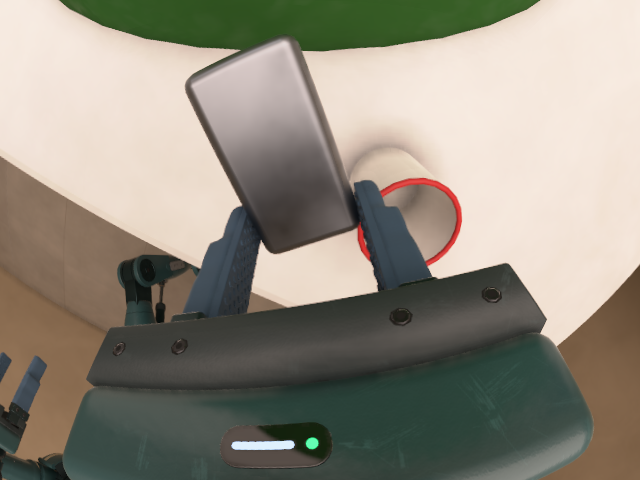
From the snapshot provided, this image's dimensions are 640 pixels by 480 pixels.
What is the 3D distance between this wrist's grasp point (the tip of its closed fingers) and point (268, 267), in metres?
0.29

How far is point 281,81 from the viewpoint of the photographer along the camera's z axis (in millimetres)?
104

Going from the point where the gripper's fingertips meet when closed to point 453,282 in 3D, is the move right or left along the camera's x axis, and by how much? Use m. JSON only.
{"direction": "right", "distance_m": 0.037}

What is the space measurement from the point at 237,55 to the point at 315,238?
0.290 ft

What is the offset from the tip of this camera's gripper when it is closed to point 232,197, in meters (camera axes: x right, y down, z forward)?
(-0.102, -0.038, 0.216)

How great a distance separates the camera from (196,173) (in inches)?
13.63

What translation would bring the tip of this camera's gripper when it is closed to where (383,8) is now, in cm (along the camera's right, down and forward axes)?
(6.3, -18.8, 5.7)

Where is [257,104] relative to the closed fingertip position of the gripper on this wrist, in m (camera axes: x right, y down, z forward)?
(-0.017, -0.037, -0.044)

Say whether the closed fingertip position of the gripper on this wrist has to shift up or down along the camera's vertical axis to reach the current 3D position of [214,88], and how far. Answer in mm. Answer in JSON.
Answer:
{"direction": "up", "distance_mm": 44}

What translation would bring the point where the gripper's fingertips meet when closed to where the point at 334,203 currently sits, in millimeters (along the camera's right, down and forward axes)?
(14, -1, -18)

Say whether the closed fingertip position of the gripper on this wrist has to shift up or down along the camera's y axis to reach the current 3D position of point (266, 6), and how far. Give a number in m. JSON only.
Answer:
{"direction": "up", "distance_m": 0.182}

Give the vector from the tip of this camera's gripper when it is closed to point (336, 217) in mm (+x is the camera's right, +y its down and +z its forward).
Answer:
(15, 5, -14)

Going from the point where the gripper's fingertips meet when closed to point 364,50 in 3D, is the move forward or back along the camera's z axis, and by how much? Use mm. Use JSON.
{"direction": "forward", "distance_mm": 123}

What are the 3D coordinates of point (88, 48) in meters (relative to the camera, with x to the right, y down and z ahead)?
(-0.277, -0.229, 0.238)

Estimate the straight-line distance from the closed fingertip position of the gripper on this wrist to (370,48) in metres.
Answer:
0.23

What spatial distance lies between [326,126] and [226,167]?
4.5 cm

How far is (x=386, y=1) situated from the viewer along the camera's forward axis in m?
0.20

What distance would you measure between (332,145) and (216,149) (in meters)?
0.05

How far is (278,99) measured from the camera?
108 mm

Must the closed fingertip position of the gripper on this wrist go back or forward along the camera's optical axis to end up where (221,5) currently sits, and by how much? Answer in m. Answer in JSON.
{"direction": "forward", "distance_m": 0.045}
